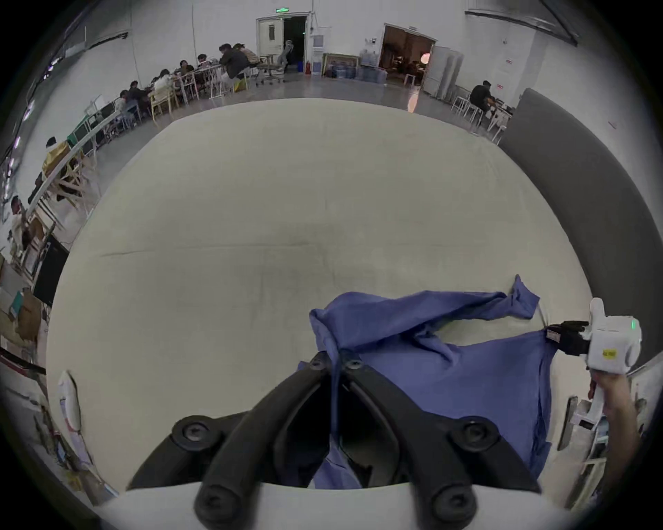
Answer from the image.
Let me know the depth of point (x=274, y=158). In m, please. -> 0.422 m.
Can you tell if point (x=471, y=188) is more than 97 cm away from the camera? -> No.
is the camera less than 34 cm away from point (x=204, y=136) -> No.
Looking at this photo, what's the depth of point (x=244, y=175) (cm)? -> 38.3 cm.
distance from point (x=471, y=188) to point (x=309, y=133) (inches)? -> 19.8 in.
